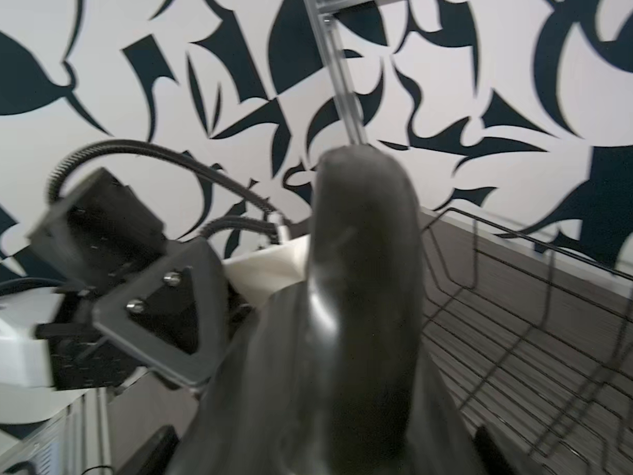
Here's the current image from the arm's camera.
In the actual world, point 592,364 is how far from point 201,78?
69.9 centimetres

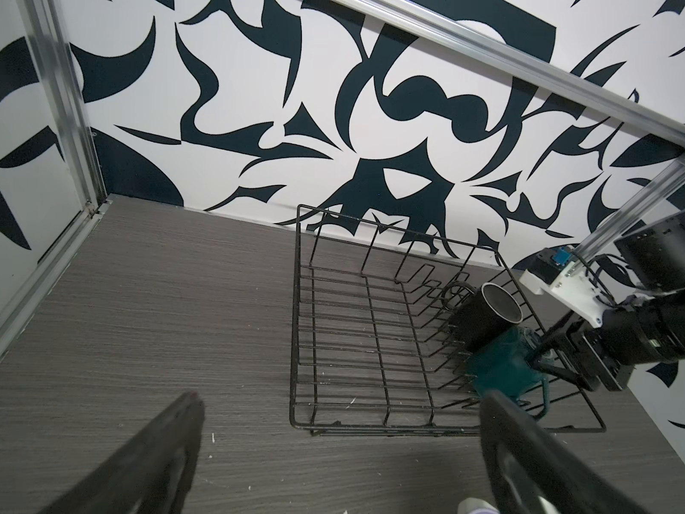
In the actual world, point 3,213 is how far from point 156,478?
46.7 centimetres

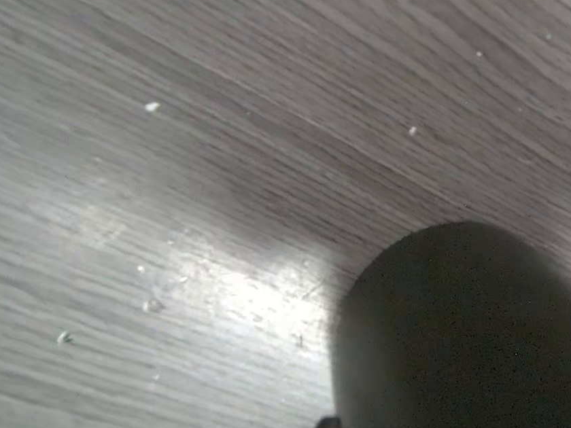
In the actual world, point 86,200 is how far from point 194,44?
4.4 centimetres

